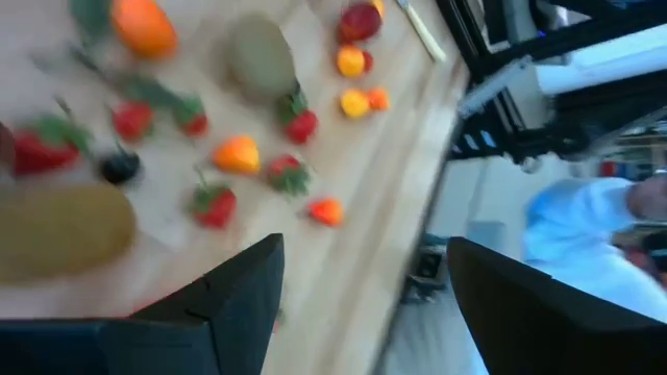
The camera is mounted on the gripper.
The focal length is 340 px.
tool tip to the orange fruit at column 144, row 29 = 20cm.
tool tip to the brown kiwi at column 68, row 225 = 16cm.
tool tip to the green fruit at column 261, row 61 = 22cm.
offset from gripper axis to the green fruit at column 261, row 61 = 7cm to the left; 6cm up.
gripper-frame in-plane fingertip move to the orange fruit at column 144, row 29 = 13cm to the left; 8cm up.
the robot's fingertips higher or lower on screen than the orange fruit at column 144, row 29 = Lower.
